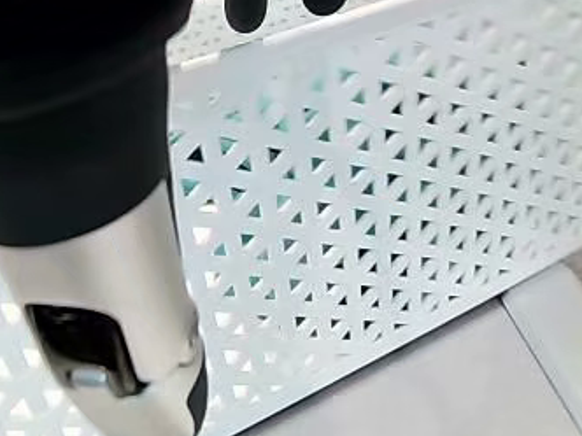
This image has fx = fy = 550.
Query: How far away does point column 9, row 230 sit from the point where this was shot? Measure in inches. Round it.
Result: 3 in
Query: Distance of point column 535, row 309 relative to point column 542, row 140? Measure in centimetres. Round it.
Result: 8 cm
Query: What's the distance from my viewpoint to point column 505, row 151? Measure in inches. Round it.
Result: 9 in
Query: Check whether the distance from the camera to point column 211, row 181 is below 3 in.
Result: No
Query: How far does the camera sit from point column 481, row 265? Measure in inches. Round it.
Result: 10 in
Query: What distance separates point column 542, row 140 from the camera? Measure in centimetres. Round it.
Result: 23 cm
